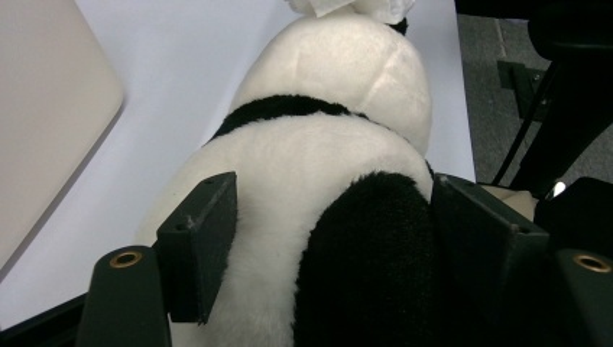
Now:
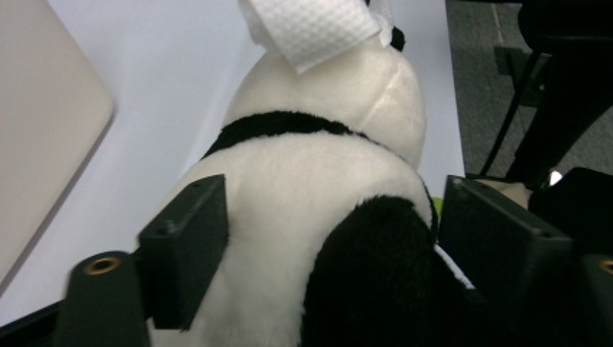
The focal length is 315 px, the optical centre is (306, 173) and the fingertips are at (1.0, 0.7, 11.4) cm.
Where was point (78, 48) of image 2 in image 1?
[96, 36]
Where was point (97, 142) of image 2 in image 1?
[105, 133]
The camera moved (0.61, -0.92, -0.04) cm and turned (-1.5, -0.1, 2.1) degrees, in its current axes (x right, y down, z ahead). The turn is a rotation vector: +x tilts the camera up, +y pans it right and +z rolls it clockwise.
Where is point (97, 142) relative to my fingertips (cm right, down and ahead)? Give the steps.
Match in image 1: (105, 133)
Lens distortion: small
Without the rotation = (105, 133) rotated by (1.5, 0.1, -2.1) degrees = (104, 132)
Shift in y = 132 - 142 = -10 px
Pixels from centre = 132 - 173 = -41 px
Depth = (focal length · move down - pixels from centre · move ahead) / shift = (315 · (-0.92) - (-41) · (-0.04)) / (-10) = (-289.8 - 1.64) / (-10) = -291.44 / (-10) = 29.1 cm
Right of the camera ≈ -19.5 cm
Down from the camera ≈ -2.9 cm
From the fingertips = (right, down, depth) - fingertips = (-19.5, -2.9, 29.1) - (1.0, 0.7, 11.4) = (-20.5, -3.6, 17.7) cm
Would closing now pinch that exact spot? no
